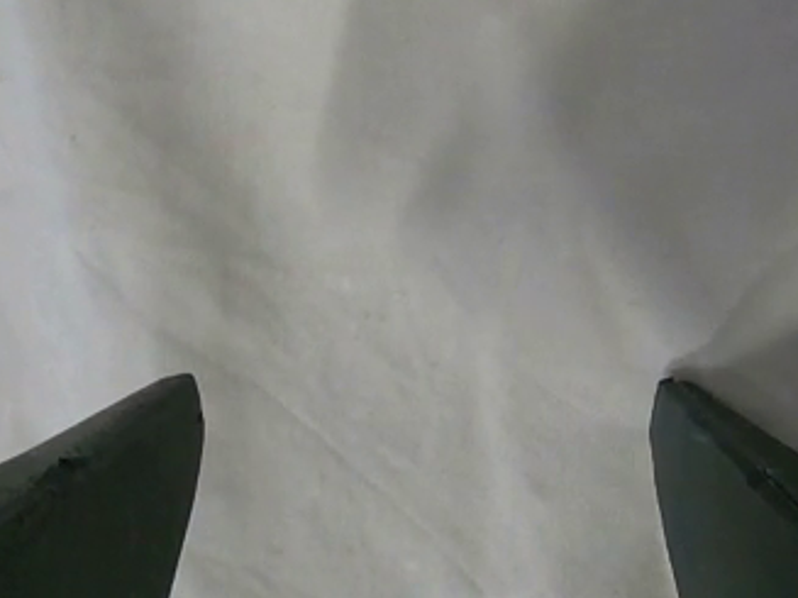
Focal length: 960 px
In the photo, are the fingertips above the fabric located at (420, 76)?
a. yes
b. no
b.
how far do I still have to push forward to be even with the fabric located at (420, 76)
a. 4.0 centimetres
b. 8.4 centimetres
a.
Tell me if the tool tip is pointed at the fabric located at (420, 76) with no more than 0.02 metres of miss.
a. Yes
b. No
b.
